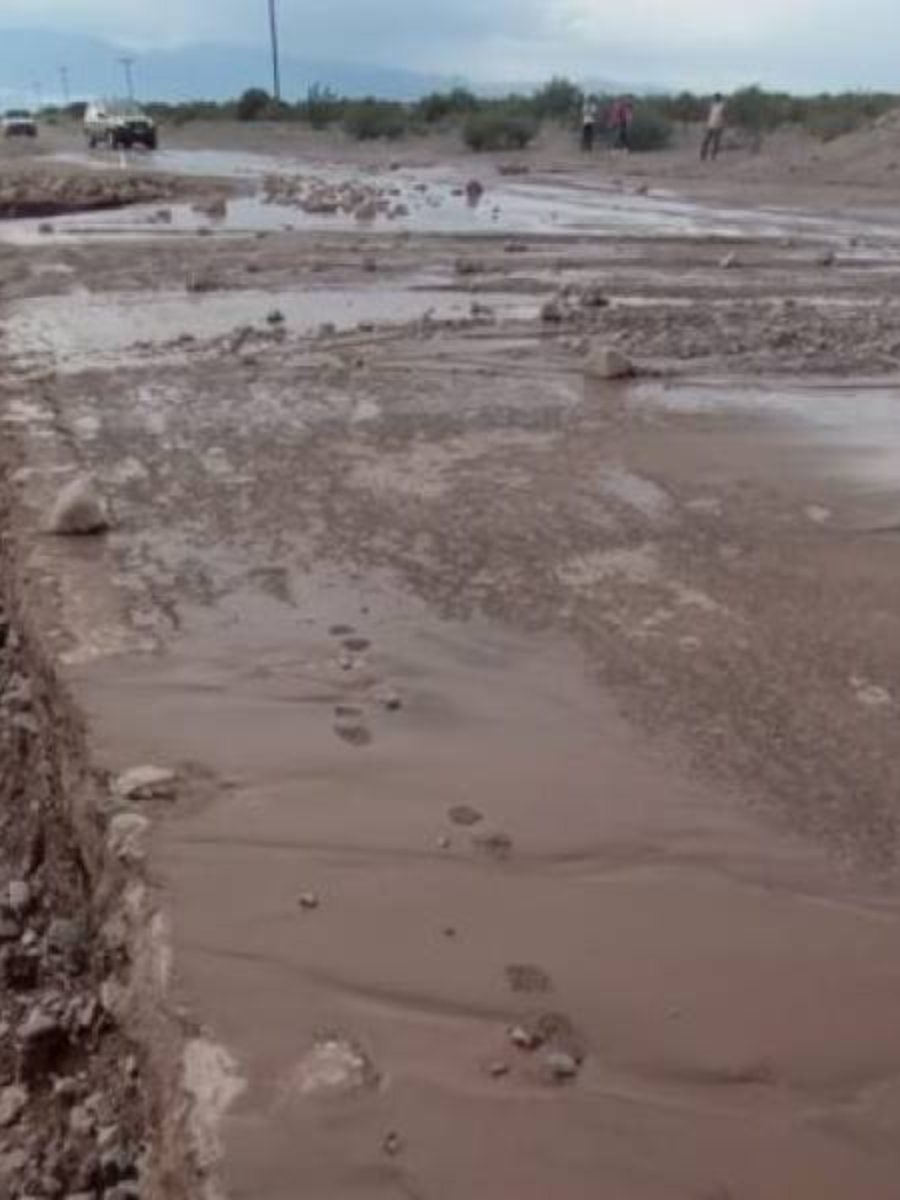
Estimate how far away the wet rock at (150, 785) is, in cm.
281.2
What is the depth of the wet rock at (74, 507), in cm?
435.5
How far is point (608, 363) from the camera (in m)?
6.863
